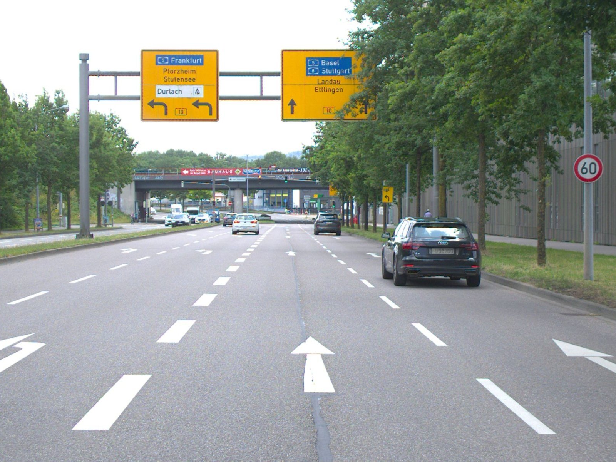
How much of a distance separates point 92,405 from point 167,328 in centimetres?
659

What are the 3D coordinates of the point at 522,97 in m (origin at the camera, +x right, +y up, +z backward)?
(5.48, 3.38, -33.76)

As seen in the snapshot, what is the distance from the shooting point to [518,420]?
9.65 meters

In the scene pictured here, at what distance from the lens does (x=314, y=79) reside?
54.6 metres

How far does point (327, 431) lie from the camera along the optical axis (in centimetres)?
889

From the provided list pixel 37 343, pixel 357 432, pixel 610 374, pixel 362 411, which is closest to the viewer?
pixel 357 432

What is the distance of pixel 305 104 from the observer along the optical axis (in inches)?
2141

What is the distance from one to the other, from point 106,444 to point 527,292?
18.6 m

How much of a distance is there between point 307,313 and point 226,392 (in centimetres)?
874

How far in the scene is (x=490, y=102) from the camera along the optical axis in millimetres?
34187

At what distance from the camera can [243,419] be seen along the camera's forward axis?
9579mm

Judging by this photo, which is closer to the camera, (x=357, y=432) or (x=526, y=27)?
(x=357, y=432)

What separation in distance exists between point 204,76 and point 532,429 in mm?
46379

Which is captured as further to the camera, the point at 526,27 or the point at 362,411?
the point at 526,27

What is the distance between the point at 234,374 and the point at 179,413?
237 cm

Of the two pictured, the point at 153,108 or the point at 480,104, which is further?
the point at 153,108

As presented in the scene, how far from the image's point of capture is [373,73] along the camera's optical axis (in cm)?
5472

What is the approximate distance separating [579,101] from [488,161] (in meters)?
13.1

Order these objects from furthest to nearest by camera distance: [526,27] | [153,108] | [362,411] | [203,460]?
[153,108]
[526,27]
[362,411]
[203,460]

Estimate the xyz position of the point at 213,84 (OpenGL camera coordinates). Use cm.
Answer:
(-391, 603, -5454)

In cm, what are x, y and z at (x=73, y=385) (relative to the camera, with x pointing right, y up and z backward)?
(-195, -128, -1098)

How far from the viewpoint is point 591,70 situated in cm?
3141

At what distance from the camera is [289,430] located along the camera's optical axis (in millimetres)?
9071
